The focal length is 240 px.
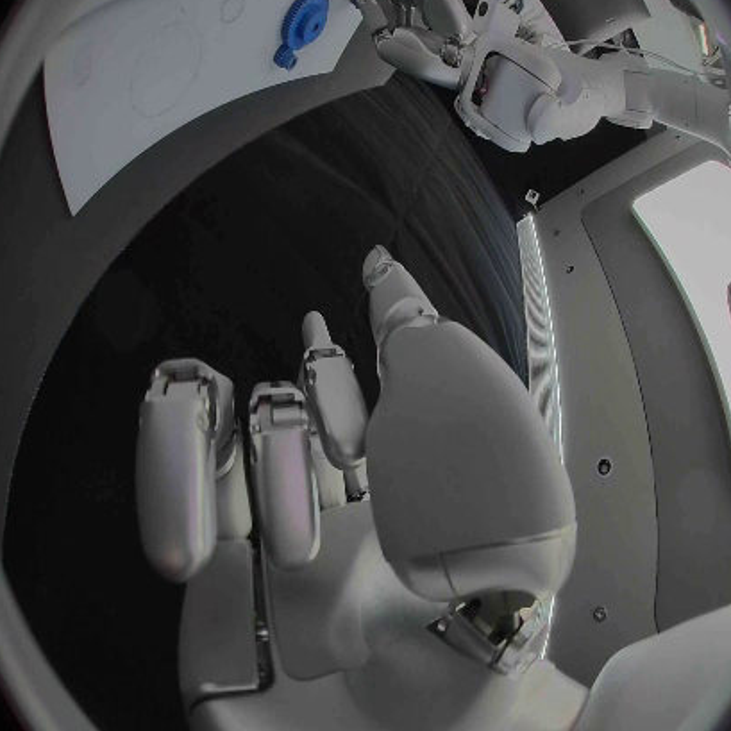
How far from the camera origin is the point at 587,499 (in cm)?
85.4

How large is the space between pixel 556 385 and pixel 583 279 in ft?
2.685

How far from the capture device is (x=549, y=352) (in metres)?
1.405

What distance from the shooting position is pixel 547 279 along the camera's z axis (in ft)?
5.682

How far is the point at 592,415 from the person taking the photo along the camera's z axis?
3.272 feet

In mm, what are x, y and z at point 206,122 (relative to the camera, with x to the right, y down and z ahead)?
(-173, -203, 175)

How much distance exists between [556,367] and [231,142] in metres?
1.846

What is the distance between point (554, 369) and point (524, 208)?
2.089 metres

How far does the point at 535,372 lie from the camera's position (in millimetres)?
1429

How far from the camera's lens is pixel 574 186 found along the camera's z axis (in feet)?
6.050

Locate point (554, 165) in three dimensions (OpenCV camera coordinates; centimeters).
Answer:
(216.2, -186.2, 187.2)

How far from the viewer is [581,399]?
1.089 metres

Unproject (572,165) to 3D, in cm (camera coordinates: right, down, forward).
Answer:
(235.4, -185.2, 175.1)

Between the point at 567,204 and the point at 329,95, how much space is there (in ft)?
9.594

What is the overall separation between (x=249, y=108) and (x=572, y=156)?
3314mm

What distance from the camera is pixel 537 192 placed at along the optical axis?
7.197 feet

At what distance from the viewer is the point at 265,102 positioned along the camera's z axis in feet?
0.764
